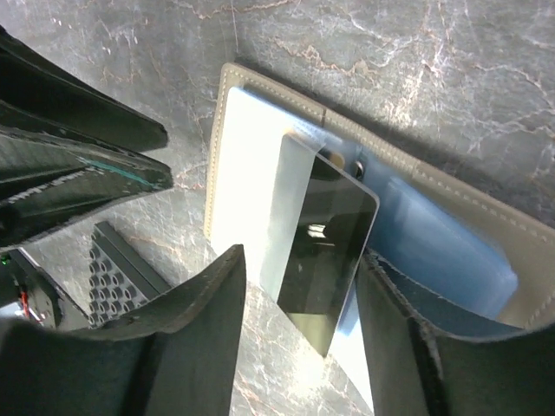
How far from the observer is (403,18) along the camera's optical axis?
0.410 ft

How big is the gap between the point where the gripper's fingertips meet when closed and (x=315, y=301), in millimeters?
23

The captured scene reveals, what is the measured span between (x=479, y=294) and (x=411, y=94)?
7.2cm

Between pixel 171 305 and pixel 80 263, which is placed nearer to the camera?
pixel 171 305

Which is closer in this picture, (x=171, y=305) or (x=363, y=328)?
(x=171, y=305)

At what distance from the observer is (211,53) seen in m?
0.187

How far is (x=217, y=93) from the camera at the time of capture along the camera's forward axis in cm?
19.3

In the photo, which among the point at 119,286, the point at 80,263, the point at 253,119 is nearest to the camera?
the point at 253,119

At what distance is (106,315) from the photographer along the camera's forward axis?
0.323 metres

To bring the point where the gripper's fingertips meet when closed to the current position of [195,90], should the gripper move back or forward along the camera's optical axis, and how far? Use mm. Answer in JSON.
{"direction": "forward", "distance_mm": 54}

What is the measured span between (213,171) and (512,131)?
144 millimetres

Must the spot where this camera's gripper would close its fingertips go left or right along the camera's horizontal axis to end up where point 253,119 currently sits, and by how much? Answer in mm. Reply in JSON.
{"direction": "left", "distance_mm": 19}

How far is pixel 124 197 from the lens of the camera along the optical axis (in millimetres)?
187

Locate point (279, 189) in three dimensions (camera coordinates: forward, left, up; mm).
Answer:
(159, -1, 8)

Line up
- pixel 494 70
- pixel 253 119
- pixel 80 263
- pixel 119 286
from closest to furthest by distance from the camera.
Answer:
pixel 494 70 < pixel 253 119 < pixel 119 286 < pixel 80 263

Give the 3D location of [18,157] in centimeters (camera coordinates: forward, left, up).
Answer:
(15.7, 10.3, 2.0)

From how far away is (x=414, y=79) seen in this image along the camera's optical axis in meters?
0.128

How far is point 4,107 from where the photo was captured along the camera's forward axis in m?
0.147

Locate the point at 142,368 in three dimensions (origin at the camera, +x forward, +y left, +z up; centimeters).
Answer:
(5.6, 2.0, -2.3)

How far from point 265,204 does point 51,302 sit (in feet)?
1.312

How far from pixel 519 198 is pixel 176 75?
176mm

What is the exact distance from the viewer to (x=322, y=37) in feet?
0.481

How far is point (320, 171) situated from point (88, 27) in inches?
8.10

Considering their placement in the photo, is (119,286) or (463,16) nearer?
(463,16)

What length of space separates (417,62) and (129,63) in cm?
17.8

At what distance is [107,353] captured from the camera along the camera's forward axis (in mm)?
47

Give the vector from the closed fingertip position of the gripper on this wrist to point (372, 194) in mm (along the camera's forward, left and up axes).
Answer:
(-26, -23, 22)
